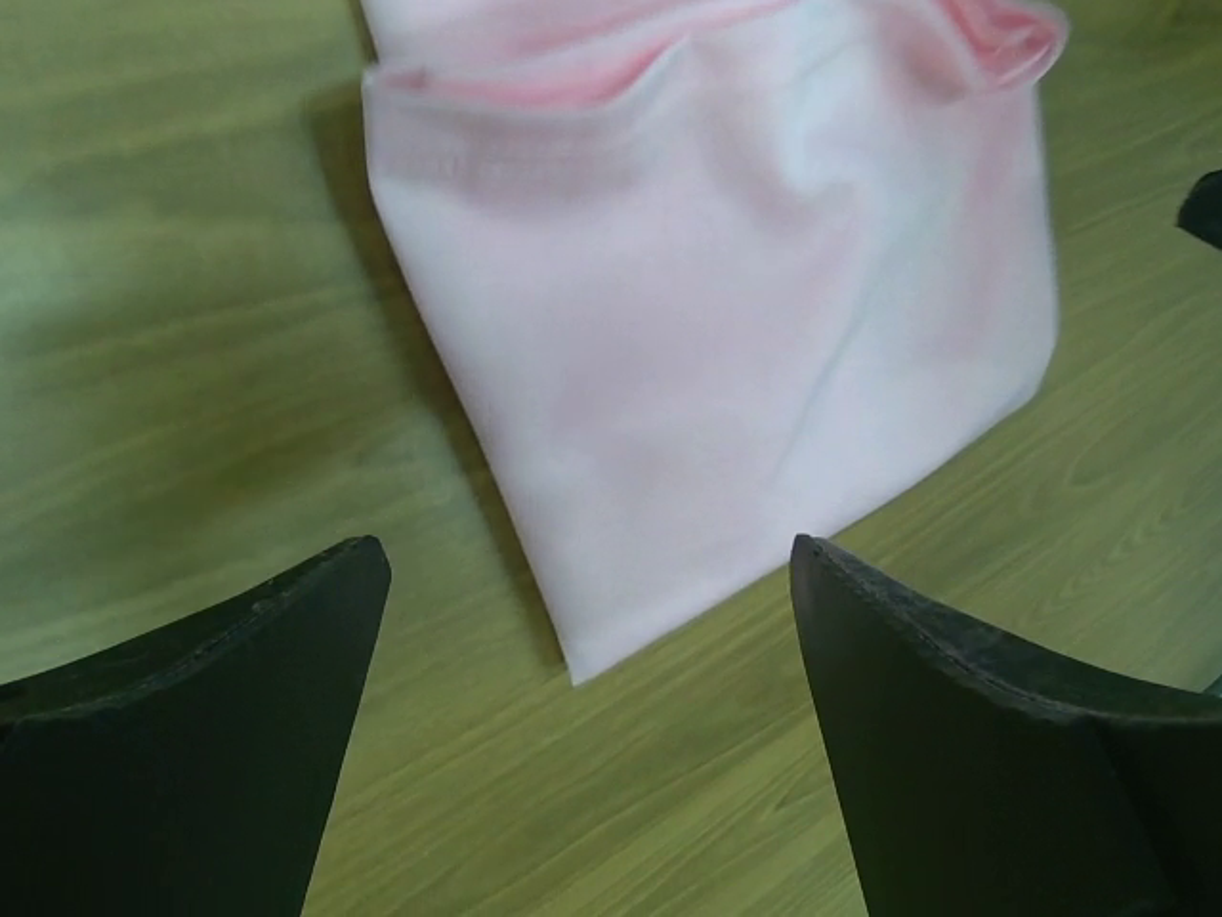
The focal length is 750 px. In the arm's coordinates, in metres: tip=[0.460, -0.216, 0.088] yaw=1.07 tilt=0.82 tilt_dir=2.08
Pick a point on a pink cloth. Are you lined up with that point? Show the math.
Pink cloth: at (722, 247)
Spot straight below the gripper: (470, 480)
Error right in the image ≈ 0.072 m
Error up in the image ≈ 0.064 m
Image right, in the arm's axes = (cos(yaw), sin(yaw)) = (cos(1.07), sin(1.07)) = (0.480, 0.877)
Image up, in the arm's axes = (-sin(yaw), cos(yaw)) = (-0.877, 0.480)
Move = error right * image right + error up * image up = 0.072 * (0.480, 0.877) + 0.064 * (-0.877, 0.480) = (-0.022, 0.094) m
New position = tip + move = (0.460, -0.216) + (-0.022, 0.094) = (0.438, -0.122) m
Length of the move = sqrt((-0.022)^2 + 0.094^2) = 0.097 m
Lined up (within 0.02 m)? 0.097 >= 0.02, so no
